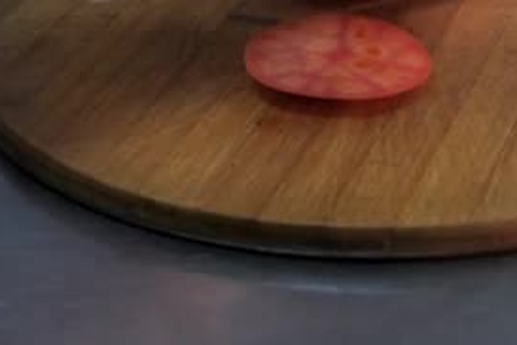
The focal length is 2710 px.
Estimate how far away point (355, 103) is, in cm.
92.7
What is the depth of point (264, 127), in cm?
91.5
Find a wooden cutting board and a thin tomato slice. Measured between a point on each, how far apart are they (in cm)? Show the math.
Wooden cutting board: at (495, 114), depth ≈ 91.7 cm
Thin tomato slice: at (338, 57), depth ≈ 94.8 cm
Offset in the image plane ≈ 5.7 cm
Depth offset = 94.8 - 91.7 = 3.1 cm
Straight-line distance = sqrt(offset in the image plane^2 + depth offset^2) = sqrt(5.7^2 + 3.1^2) = 6.5 cm
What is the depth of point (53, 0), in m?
1.003
